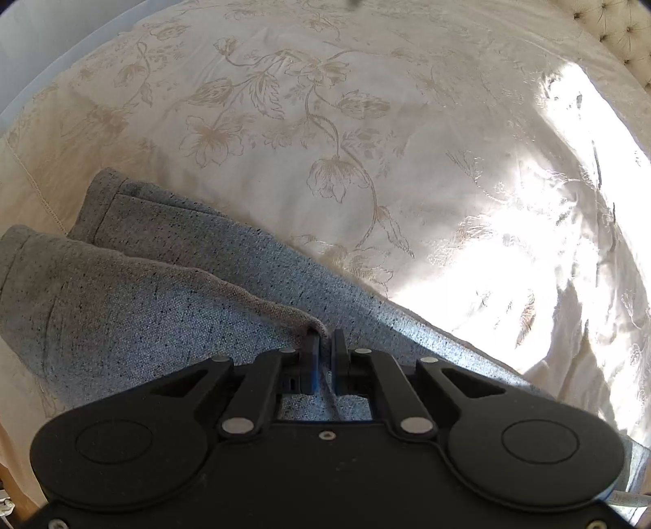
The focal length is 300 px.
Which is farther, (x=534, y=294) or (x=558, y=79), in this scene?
(x=558, y=79)

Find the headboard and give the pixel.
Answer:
[618,36]

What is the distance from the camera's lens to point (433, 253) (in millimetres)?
277

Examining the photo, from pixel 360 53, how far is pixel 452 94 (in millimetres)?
150

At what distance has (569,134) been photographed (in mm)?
419

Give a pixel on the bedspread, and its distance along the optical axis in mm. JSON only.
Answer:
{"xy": [325, 122], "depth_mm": 310}

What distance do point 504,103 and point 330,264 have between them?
418 millimetres

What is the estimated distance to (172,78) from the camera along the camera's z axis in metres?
0.305

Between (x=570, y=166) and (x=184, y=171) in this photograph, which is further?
(x=570, y=166)

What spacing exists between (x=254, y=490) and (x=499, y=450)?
49 millimetres

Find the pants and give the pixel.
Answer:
[170,313]

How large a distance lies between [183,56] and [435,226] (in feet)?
1.366

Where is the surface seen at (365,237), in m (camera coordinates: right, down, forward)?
(0.029, -0.025, 0.270)

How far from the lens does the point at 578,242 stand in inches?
12.57

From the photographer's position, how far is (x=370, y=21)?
0.415 meters

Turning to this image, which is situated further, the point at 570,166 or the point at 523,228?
the point at 570,166

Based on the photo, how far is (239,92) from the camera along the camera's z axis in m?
0.309

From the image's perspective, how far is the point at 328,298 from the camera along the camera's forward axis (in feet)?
0.710

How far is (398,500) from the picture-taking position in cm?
3.9

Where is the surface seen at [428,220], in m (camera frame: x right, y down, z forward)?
(0.096, -0.045, 0.287)
